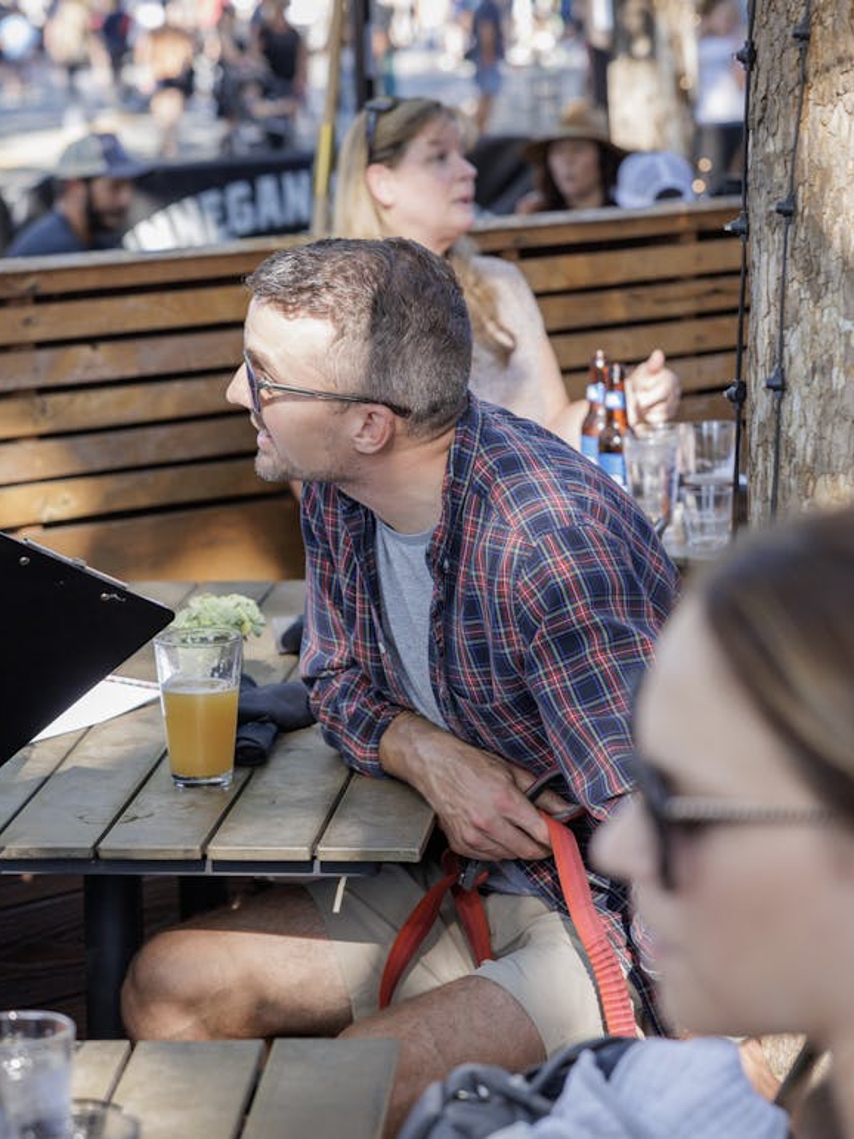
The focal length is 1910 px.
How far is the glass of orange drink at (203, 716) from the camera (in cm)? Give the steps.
Endpoints: (198, 628), (198, 786)
True size ≈ 23.0 cm
Size in the image = 786 - 628 = 158 px
Distance from the camera = focal length × true size / size in the image = 1910 × 23.0 / 158 = 278.0 cm
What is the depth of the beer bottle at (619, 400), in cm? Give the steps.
Endpoints: (619, 362), (622, 440)
True size ≈ 18.3 cm
Size in the image = √((622 - 619)² + (440 - 362)²) = 78 px
Distance from the camera = focal length × true size / size in the image = 1910 × 18.3 / 78 = 448.1 cm
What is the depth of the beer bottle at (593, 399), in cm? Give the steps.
Endpoints: (603, 351), (588, 458)
True size ≈ 25.1 cm
Size in the image = √((603 - 588)² + (458 - 351)²) = 108 px
Distance from the camera = focal length × true size / size in the image = 1910 × 25.1 / 108 = 443.9 cm
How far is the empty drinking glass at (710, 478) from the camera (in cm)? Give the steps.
Endpoints: (708, 420), (705, 551)
True size ≈ 28.4 cm
Size in the image = √((708 - 705)² + (551 - 420)²) = 131 px
Distance from the camera = focal length × true size / size in the image = 1910 × 28.4 / 131 = 414.1 cm
